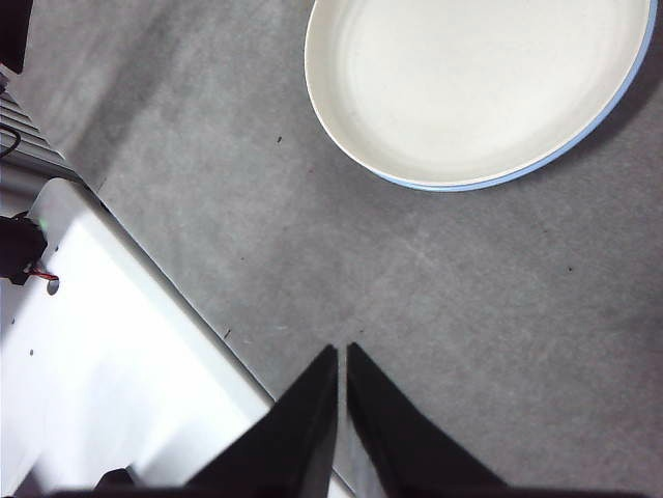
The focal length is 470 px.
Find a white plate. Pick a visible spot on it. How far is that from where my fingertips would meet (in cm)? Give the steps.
Where the fingertips would meet: at (343, 359), depth ≈ 12.3 cm
White plate: at (442, 93), depth ≈ 30.3 cm
Forward = object depth - fingertip depth = 30.3 - 12.3 = 18.0 cm
Right of the fingertips ≈ 6.6 cm
Down from the fingertips ≈ -12.9 cm
Straight-line distance = √(forward² + right² + down²) = √(18.0² + 6.6² + (-12.9)²) = 23.1 cm
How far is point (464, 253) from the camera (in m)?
0.288
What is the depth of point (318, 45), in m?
0.348
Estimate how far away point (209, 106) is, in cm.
41.3
